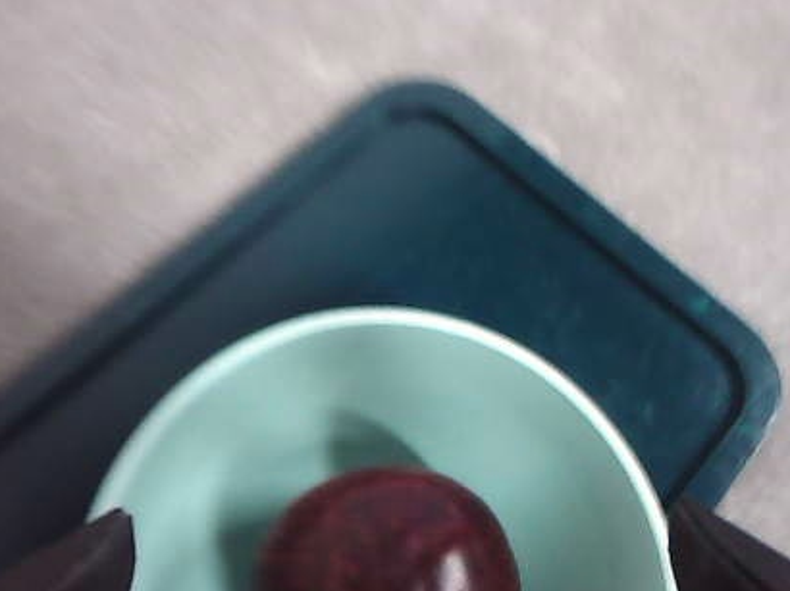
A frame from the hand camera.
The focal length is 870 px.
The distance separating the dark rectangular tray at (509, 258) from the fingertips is 164 mm.
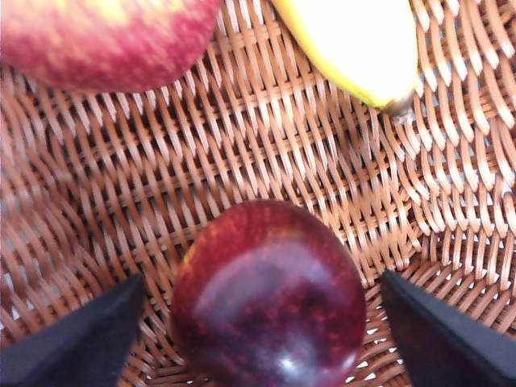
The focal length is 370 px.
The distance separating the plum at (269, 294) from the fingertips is 27 mm.
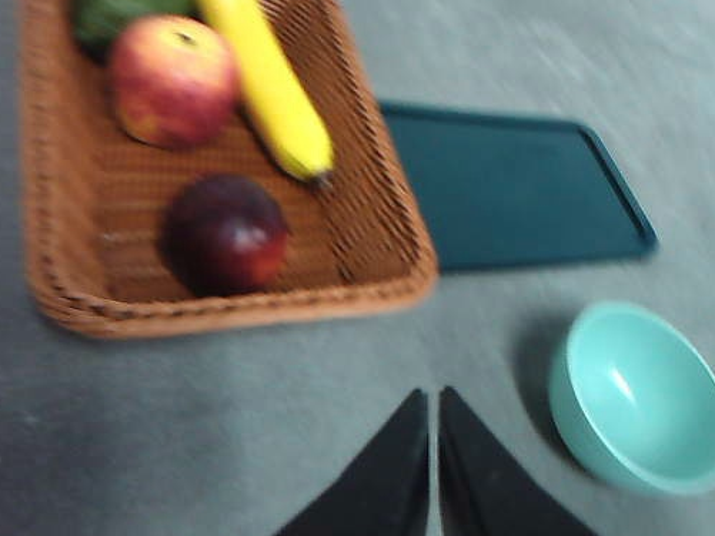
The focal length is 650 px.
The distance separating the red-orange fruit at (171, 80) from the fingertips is 294 mm.
